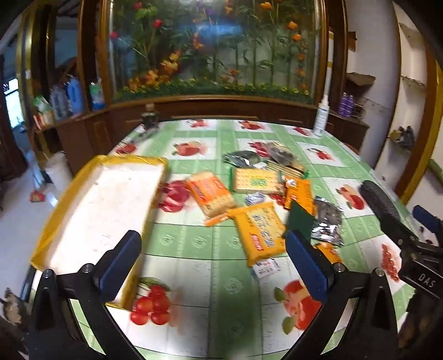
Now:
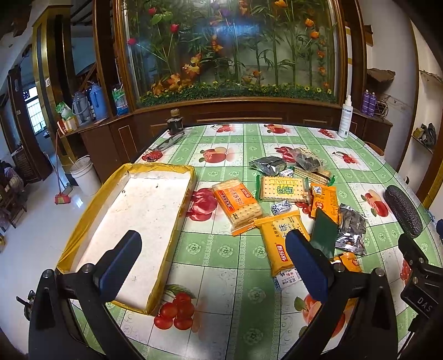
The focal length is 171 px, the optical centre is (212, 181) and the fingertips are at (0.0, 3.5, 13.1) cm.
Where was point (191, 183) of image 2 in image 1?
[163, 175]
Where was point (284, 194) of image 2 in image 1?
[258, 186]
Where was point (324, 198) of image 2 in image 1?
[298, 190]
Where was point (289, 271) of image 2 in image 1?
[266, 261]
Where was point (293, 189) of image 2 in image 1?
[267, 181]
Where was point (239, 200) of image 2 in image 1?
[212, 192]
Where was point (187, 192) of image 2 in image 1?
[159, 184]
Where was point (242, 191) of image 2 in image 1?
[215, 183]
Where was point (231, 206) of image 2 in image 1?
[203, 197]
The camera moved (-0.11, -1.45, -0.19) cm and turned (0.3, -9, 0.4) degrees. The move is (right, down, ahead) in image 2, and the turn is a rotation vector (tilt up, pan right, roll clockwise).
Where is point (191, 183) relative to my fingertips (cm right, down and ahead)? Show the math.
Same point in image 1: (163, 175)
Lens distortion: small
Corrected for the turn = (163, 175) rotated by (-0.3, 9, -0.4) degrees = (191, 176)
Disparity in y = 176 - 183 = -7 px, too small to triangulate
Depth ≈ 32.5 cm
Right of the camera = (x - centre x) * depth / focal length = (191 - 212) * 32.5 / 171 = -4.0 cm
Down from the camera = (y - centre y) * depth / focal length = (183 - 181) * 32.5 / 171 = 0.4 cm
Offset = (right, down, depth) - fingertips = (-4.0, 0.4, 32.5) - (0.0, 3.5, 13.1) = (-4.0, -3.1, 19.4) cm
Would closing now pinch that exact spot? no
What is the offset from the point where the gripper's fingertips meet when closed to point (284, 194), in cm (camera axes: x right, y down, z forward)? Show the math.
Same point in image 1: (258, 186)
Lens distortion: small
Corrected for the turn = (258, 186) rotated by (-0.3, 9, -0.4) degrees = (288, 187)
Disparity in y = 187 - 194 = -7 px, too small to triangulate
Depth ≈ 28.9 cm
Right of the camera ≈ 13.0 cm
Down from the camera ≈ 2.3 cm
Offset = (right, down, depth) - fingertips = (13.0, 2.3, 28.9) - (0.0, 3.5, 13.1) = (13.0, -1.2, 15.8) cm
Would closing now pinch that exact spot? no
